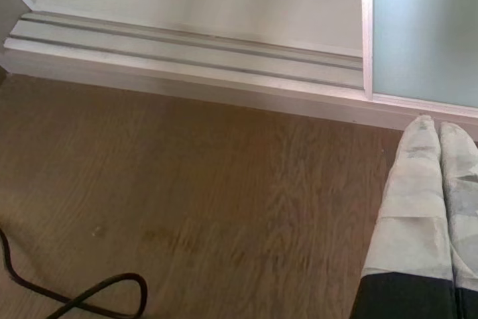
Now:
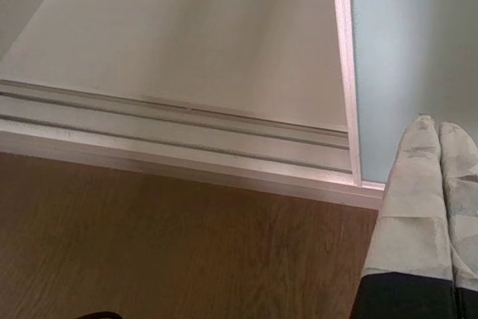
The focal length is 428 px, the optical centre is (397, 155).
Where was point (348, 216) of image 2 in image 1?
[359, 133]
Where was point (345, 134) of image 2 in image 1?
[359, 58]
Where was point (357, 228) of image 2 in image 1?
[368, 142]
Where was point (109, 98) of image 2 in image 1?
[139, 26]
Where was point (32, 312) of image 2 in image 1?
[76, 212]
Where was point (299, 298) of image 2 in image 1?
[316, 201]
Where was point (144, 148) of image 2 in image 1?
[174, 68]
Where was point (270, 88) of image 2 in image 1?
[287, 18]
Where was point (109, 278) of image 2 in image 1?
[143, 184]
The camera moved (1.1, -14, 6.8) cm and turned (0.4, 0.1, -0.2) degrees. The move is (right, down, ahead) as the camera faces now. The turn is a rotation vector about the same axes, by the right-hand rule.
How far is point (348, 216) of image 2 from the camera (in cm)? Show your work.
Match in image 1: (359, 133)
Lens distortion: small
Without the rotation = (359, 133) rotated by (-0.4, -0.1, 0.2) degrees = (358, 136)
Shift in y = 136 - 216 = -80 px
Pixels from centre = 136 - 155 = -19 px
Depth = (focal length * move down - pixels from centre * move ahead) / shift = (428 * (-14) - (-19) * 6.8) / (-80) = (-5992 - (-129.2)) / (-80) = -5862.8 / (-80) = 73.3 cm
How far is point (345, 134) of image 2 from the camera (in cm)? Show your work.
Match in image 1: (359, 58)
Lens distortion: small
Without the rotation = (359, 58) rotated by (-0.4, -0.1, 0.2) degrees = (359, 61)
Shift in y = 61 - 134 = -73 px
Pixels from centre = 61 - 155 = -94 px
Depth = (focal length * move down - pixels from centre * move ahead) / shift = (428 * (-14) - (-94) * 6.8) / (-73) = (-5992 - (-639.2)) / (-73) = -5352.8 / (-73) = 73.3 cm
